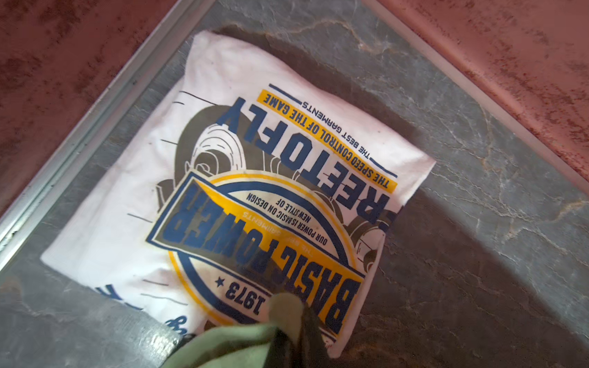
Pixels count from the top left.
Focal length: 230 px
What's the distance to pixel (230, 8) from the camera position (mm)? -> 241
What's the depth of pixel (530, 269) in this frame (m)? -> 0.247
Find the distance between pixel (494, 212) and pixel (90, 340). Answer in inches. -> 16.3
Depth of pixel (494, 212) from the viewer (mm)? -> 248
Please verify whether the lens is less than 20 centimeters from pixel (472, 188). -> No.
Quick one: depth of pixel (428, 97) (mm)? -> 251
